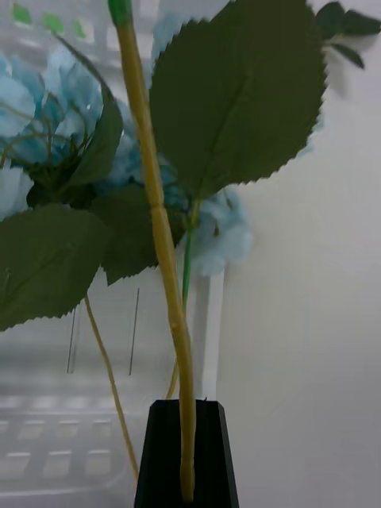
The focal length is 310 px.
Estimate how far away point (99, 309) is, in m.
0.268
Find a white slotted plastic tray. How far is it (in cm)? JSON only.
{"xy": [59, 425], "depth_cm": 23.0}
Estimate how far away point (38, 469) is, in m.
0.186
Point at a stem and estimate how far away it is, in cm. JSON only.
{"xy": [90, 314], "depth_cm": 26.6}
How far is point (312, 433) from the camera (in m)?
0.313
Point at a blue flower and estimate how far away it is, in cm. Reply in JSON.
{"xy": [224, 230], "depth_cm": 26.0}
